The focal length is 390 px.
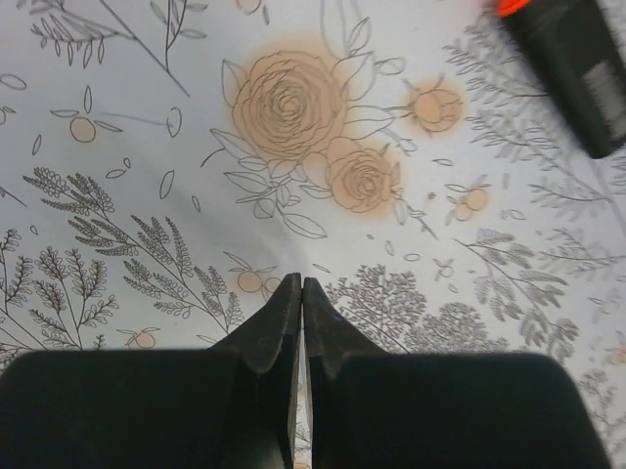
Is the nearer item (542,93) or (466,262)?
(542,93)

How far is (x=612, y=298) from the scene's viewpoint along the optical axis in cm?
19.7

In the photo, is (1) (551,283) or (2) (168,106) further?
(1) (551,283)

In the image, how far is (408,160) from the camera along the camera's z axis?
156 mm

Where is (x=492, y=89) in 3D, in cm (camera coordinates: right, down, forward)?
(7.2, -5.7, 14.7)

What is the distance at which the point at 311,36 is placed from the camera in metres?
0.134

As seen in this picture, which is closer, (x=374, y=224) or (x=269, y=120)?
(x=269, y=120)

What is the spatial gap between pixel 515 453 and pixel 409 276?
6.08 inches

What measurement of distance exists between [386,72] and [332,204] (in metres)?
0.055

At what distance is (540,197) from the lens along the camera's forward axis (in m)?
0.168

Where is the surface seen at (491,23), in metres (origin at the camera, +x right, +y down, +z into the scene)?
(0.067, -0.077, 0.136)

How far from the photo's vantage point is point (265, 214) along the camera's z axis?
6.33 inches

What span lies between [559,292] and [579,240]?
0.029 meters

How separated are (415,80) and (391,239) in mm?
66

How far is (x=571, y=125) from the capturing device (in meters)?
0.152

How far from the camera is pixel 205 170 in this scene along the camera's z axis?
151 millimetres

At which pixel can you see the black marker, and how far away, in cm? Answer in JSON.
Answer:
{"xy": [572, 68], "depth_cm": 13.2}

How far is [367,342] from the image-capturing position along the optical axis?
0.083 metres
